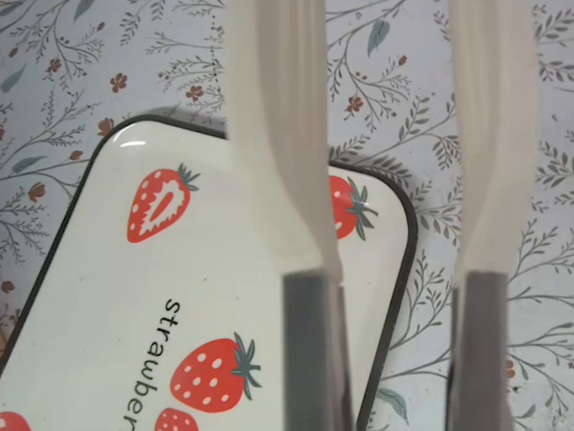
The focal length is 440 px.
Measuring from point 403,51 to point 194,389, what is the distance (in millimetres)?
284

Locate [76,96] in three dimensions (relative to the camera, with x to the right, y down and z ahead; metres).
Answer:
(-0.173, -0.096, 0.453)

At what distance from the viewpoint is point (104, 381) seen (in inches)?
13.98

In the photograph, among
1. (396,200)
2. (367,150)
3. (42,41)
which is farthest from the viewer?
(42,41)

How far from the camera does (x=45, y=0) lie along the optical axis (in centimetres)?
50.4

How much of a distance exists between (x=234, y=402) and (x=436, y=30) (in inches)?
11.95

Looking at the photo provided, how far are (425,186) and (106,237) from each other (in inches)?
9.80

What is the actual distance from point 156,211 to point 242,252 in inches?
3.17

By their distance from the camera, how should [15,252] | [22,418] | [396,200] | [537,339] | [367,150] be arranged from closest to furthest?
[537,339], [396,200], [367,150], [22,418], [15,252]

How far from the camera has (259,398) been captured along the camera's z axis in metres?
0.309

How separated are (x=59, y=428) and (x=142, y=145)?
203 mm

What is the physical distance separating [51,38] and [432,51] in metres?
0.354

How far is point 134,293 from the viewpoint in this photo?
1.206 feet

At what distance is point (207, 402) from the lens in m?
0.322

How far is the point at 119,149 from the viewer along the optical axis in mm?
400

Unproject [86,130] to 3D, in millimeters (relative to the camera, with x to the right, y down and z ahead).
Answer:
(-160, -66, 438)

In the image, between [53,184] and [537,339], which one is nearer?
[537,339]

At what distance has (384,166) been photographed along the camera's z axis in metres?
0.328

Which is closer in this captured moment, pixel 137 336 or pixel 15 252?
pixel 137 336

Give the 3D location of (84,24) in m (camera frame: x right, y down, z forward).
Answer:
(-0.174, -0.162, 0.478)

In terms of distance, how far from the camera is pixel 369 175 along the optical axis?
312 mm

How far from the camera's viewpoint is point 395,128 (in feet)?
1.094

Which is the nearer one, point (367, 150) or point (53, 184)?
point (367, 150)
